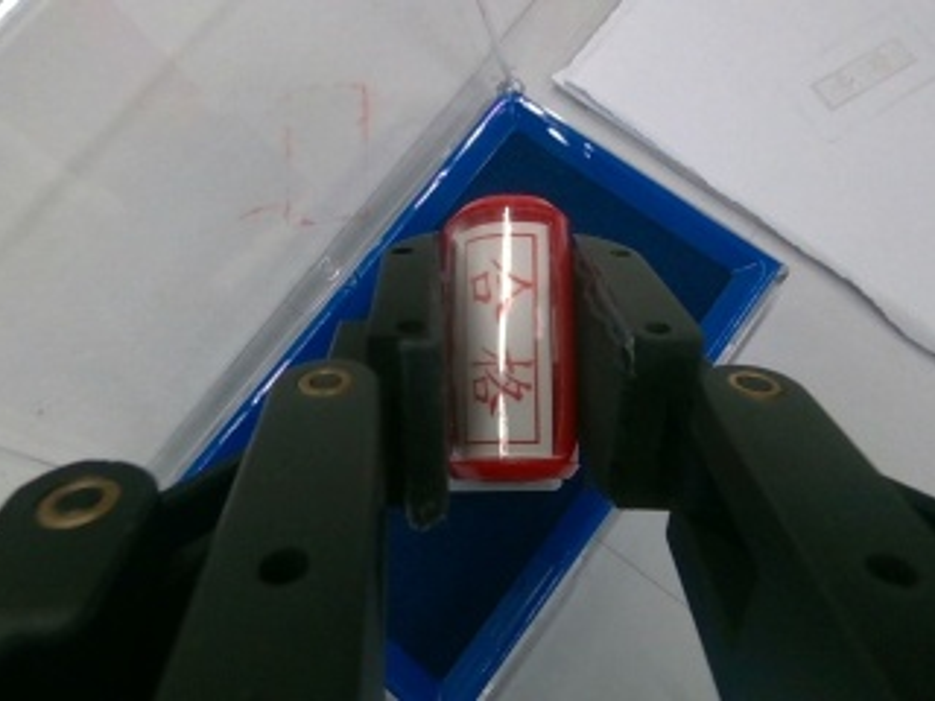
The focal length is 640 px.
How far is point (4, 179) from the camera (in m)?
0.183
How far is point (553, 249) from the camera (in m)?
0.108
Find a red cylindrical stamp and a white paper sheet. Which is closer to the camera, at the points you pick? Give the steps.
Red cylindrical stamp: pixel (506, 255), depth ~ 10.6 cm
White paper sheet: pixel (872, 118), depth ~ 17.4 cm
Depths: 10.6 < 17.4
Closer: red cylindrical stamp
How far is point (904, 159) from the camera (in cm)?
17.2
